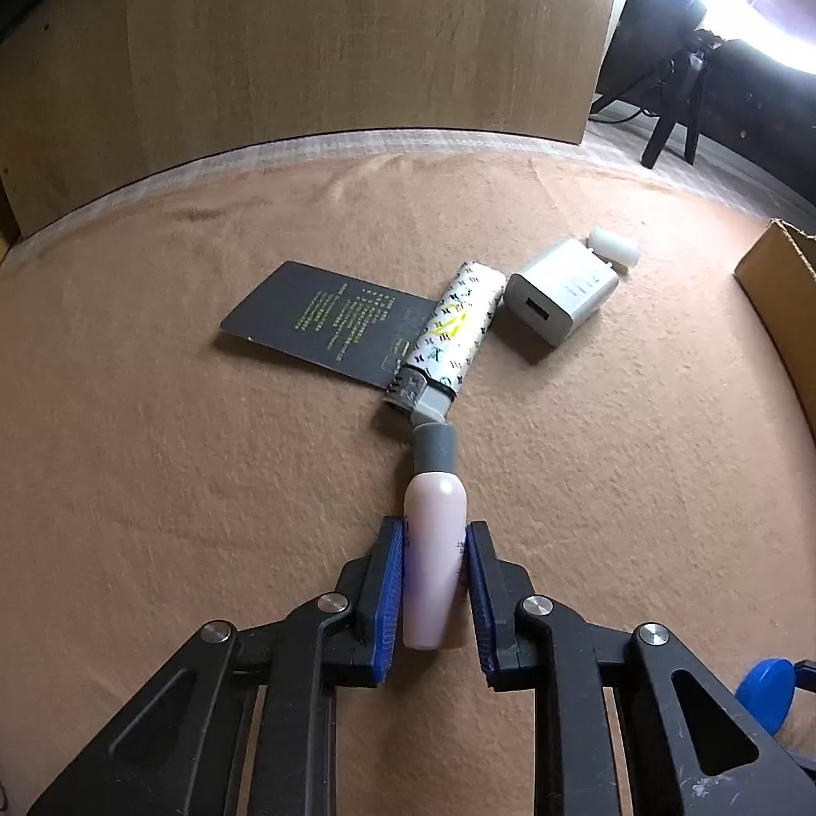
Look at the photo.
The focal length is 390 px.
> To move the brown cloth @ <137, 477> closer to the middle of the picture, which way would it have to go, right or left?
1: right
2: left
1
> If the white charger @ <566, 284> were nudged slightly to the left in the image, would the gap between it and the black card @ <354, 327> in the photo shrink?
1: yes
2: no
1
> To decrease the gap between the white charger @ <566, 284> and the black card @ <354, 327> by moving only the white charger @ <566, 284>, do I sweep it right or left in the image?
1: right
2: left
2
